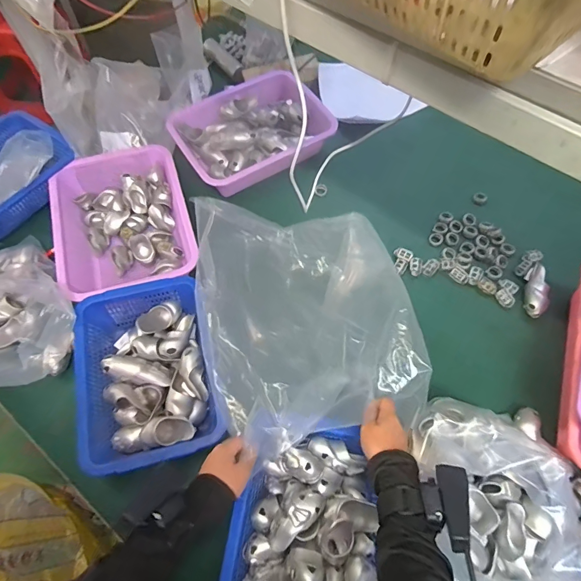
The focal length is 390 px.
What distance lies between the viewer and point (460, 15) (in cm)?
22.0

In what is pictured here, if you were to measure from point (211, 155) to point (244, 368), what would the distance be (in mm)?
482

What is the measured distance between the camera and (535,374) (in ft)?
2.084

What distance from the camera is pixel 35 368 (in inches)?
22.96

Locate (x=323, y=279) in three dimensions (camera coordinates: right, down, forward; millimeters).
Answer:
(56, -19, 663)

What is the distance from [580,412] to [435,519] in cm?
30.1

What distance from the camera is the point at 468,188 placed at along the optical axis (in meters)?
0.949

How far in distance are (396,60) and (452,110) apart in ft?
0.192

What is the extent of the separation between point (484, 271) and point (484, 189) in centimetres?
33.1

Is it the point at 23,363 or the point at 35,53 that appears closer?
the point at 23,363

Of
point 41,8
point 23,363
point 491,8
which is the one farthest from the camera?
point 23,363

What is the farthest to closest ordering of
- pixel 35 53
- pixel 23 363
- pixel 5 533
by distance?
pixel 5 533
pixel 35 53
pixel 23 363

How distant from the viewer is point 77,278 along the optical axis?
2.116ft

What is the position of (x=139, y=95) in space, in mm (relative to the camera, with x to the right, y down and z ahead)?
(-290, -373, 748)

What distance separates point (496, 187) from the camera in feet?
3.050

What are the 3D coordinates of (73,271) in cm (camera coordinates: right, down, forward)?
(-36.0, -3.1, 64.6)

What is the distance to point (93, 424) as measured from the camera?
533 millimetres

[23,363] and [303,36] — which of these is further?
[23,363]

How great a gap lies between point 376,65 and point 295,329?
1.321ft

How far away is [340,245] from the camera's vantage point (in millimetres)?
678

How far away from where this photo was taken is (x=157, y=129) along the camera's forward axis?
2.623ft

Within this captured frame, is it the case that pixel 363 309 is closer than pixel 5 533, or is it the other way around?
pixel 363 309

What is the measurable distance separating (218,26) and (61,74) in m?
0.499
